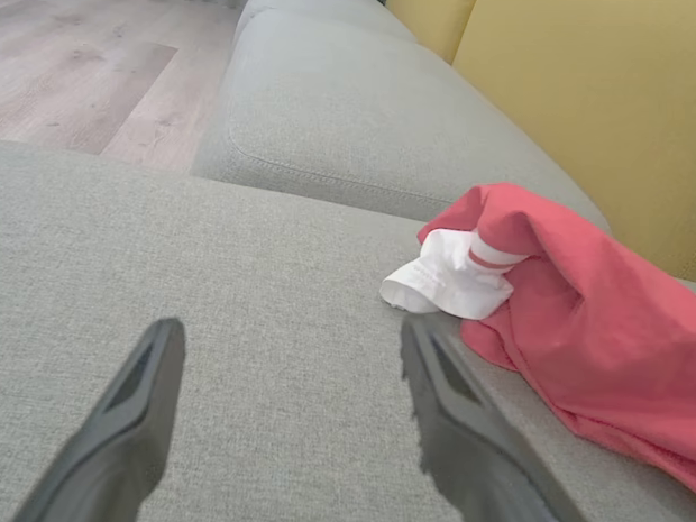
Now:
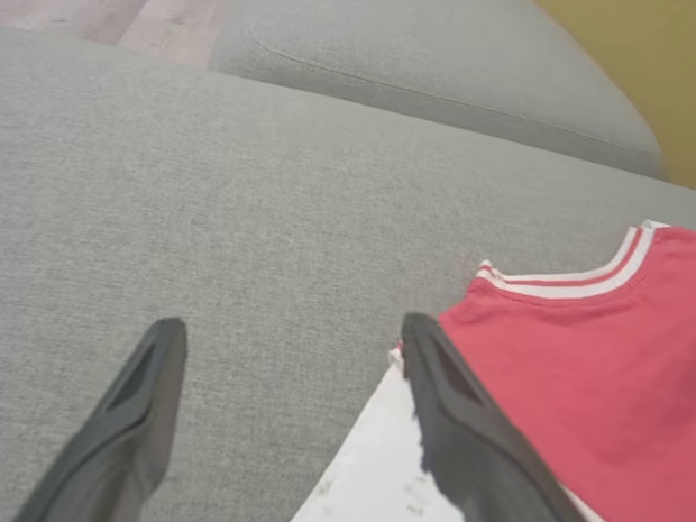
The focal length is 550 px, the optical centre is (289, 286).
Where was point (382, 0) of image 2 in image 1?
[349, 107]
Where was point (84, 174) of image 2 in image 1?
[78, 276]
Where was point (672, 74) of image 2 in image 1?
[617, 164]
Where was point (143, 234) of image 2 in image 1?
[130, 329]
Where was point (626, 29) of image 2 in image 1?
[573, 125]
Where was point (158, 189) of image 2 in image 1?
[145, 287]
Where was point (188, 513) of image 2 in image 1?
out of view
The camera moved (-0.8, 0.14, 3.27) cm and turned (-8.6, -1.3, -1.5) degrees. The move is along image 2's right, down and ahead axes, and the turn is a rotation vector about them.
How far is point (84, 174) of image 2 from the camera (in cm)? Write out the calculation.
Same point in image 1: (78, 276)
Lens distortion: small
Without the rotation = (78, 276) rotated by (8.6, 1.3, 1.5) degrees = (91, 188)
Parallax in y = 188 - 174 = 14 px
Pixels from centre = 188 - 286 = -98 px
Depth = (focal length · move down - pixels from centre · move ahead) / parallax = (550 · 0.14 - (-98) · 3.27) / 14 = (77 - (-320.46)) / 14 = 397.46 / 14 = 28.4 cm
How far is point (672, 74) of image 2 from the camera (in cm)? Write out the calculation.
Same point in image 1: (617, 164)
Lens distortion: too large to triangulate
Depth ≈ 72.9 cm
